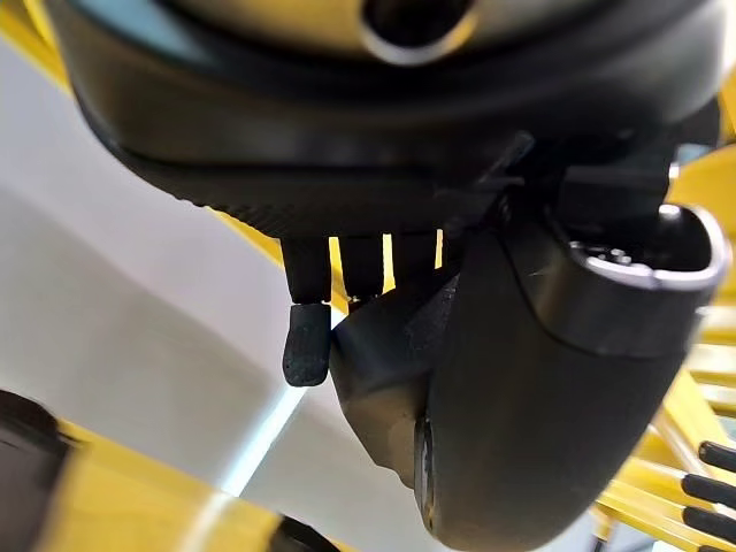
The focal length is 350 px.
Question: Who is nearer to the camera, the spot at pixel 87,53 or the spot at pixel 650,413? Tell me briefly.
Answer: The spot at pixel 87,53.

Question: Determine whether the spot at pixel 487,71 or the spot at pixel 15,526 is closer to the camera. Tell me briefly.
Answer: The spot at pixel 487,71 is closer.

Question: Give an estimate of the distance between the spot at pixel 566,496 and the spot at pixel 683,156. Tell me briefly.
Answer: My estimate is 8 cm.

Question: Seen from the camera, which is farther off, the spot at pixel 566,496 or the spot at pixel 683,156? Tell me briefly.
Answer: Probably the spot at pixel 566,496.

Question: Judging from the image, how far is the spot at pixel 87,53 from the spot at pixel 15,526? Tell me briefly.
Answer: Close to 23 cm.

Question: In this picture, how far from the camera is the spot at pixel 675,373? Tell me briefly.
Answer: It's 6 cm away.

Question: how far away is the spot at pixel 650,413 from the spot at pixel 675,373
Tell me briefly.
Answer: Around 1 cm, point to point.

